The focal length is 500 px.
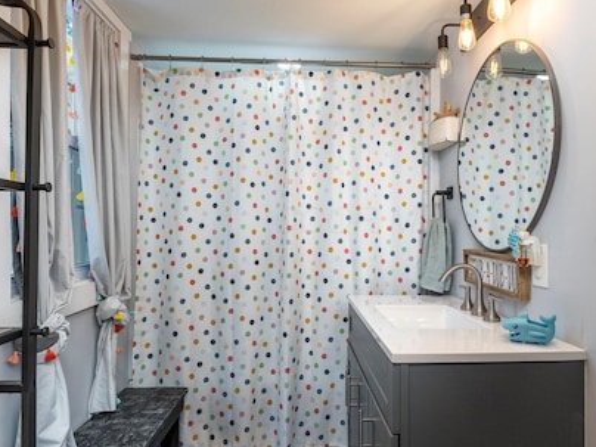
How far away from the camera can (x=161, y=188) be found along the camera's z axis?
291 centimetres

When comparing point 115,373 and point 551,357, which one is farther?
point 115,373

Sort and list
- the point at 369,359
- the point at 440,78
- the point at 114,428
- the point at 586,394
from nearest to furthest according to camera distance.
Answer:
the point at 586,394, the point at 369,359, the point at 114,428, the point at 440,78

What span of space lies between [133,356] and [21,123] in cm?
153

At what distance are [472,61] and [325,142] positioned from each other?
933 millimetres

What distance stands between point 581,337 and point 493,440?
1.27ft

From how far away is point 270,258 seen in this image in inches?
113

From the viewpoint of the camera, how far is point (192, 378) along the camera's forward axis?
2895mm

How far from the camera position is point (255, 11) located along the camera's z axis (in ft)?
8.11

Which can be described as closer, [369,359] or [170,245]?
[369,359]

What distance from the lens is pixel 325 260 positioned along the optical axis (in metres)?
2.85

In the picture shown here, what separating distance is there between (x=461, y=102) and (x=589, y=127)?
1197mm

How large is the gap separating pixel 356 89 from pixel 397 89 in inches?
9.6

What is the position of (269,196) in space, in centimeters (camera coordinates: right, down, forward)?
(-15, -15, 287)

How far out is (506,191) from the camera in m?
1.84

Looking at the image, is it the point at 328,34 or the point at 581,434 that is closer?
the point at 581,434

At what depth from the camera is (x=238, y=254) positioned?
9.43ft

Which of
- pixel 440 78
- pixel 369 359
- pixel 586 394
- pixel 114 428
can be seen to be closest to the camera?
pixel 586 394

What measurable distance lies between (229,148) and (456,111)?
49.9 inches

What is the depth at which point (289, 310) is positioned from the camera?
280 cm

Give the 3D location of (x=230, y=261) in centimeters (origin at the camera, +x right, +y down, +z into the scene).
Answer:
(-36, 21, 287)

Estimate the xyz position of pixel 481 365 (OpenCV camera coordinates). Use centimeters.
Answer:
(51, 40, 134)

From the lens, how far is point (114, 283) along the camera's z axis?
2.59 meters
